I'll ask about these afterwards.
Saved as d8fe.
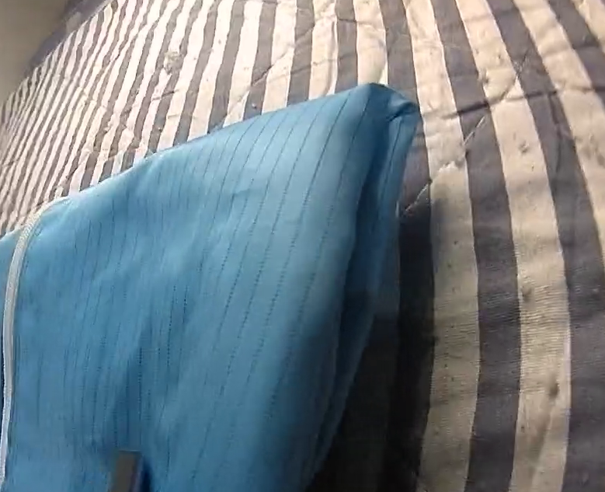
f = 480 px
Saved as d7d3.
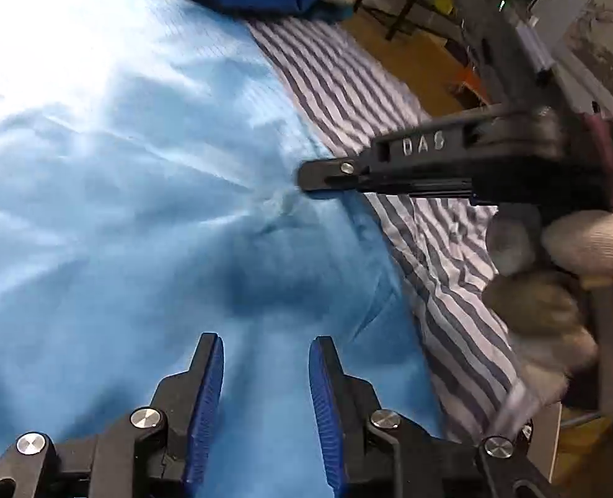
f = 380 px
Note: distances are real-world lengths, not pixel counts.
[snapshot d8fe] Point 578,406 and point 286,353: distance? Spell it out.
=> Seven centimetres.
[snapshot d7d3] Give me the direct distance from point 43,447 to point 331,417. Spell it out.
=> Seven centimetres.
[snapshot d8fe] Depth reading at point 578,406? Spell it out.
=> Nine centimetres.
